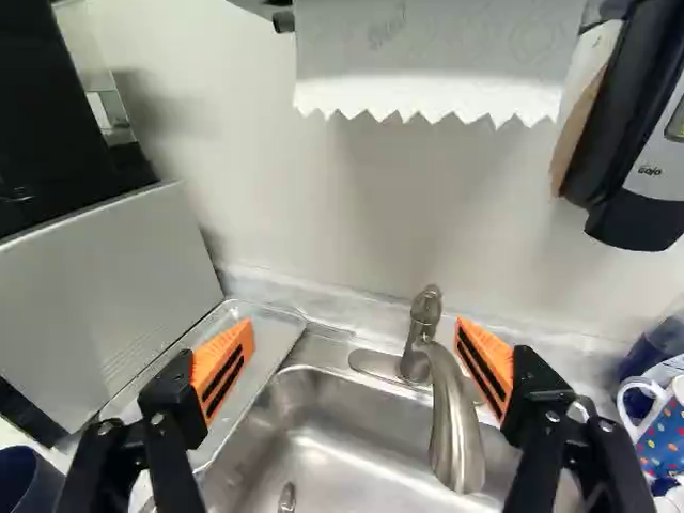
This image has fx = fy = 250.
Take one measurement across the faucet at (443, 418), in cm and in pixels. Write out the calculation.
Actual size ≈ 23.4 cm
Opposite edges: (411, 305), (465, 492)
Apparent size = √((465 - 411)² + (492 - 305)²) = 195 px
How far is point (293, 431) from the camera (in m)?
0.552
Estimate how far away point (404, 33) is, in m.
0.172
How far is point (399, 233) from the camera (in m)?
0.456
